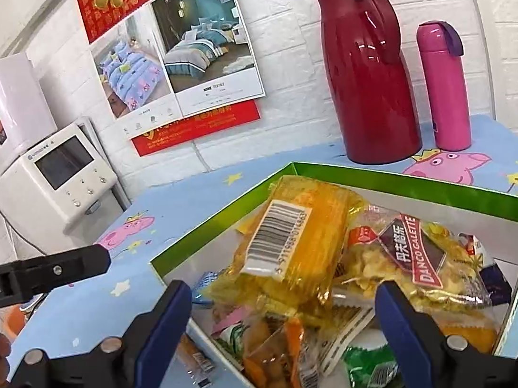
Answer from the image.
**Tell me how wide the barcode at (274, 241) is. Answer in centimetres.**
About 2.3 cm.

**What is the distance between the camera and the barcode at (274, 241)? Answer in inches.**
About 5.9 in.

